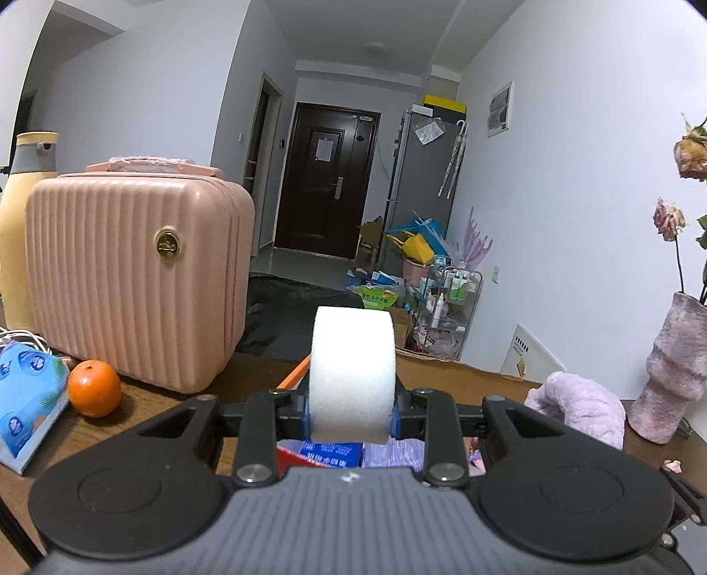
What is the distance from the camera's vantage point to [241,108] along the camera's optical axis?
2.513 metres

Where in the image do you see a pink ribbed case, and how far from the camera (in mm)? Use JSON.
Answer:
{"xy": [132, 283], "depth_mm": 280}

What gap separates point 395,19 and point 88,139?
3090mm

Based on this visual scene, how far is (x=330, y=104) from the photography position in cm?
402.8

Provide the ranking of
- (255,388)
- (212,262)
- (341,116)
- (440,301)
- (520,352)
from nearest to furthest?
(212,262)
(255,388)
(520,352)
(440,301)
(341,116)

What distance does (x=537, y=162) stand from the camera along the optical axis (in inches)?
51.66

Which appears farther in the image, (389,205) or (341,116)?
(341,116)

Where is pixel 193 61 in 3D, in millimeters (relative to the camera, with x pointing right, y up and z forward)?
(-1291, 1907, 1959)

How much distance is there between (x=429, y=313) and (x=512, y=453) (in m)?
2.018

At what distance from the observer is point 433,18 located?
2.091 metres

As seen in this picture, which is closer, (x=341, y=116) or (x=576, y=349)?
(x=576, y=349)

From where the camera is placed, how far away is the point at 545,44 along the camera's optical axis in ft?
3.679

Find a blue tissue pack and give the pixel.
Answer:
(26, 392)

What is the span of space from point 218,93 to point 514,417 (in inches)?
109.34

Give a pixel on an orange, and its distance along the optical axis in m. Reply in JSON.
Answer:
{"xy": [93, 389], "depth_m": 0.245}

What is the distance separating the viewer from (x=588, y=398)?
0.136m

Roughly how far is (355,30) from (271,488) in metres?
3.802

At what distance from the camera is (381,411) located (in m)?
0.110

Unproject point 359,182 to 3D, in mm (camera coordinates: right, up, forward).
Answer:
(99, 1577, 4416)

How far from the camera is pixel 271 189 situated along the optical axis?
405.1 cm
